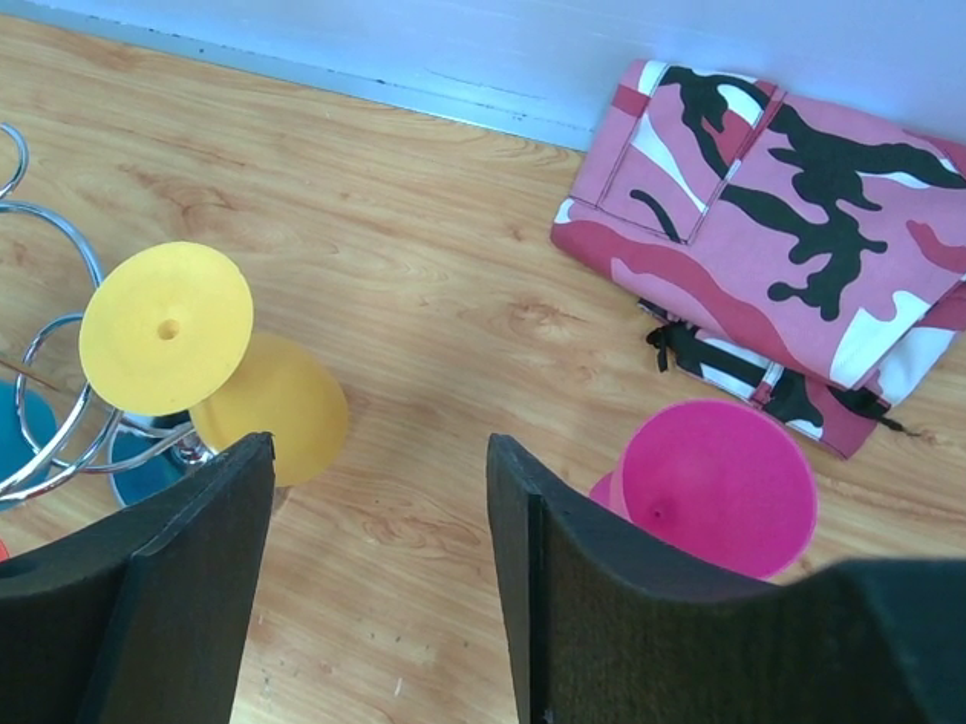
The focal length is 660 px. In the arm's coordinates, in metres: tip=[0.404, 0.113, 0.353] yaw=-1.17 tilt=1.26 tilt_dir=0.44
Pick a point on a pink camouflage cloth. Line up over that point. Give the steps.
Pink camouflage cloth: pixel (818, 236)
Spot straight below the gripper: (450, 572)
Offset right in the picture: about 0.240 m
Offset up in the picture: about 0.193 m
Picture right, in the arm's axes = (cos(yaw), sin(yaw)) = (cos(-1.17), sin(-1.17)) = (0.390, -0.921)
Picture up, in the arm's axes = (-sin(yaw), cos(yaw)) = (0.921, 0.390)
Move = offset right * picture right + offset up * picture up = 0.240 * (0.390, -0.921) + 0.193 * (0.921, 0.390) = (0.271, -0.146) m
Target = tip + move = (0.404, 0.113) + (0.271, -0.146) = (0.675, -0.033) m
Distance to move = sqrt(0.271^2 + (-0.146)^2) = 0.308 m
Lined up before moving (within 0.02 m)? 0.308 >= 0.02, so no
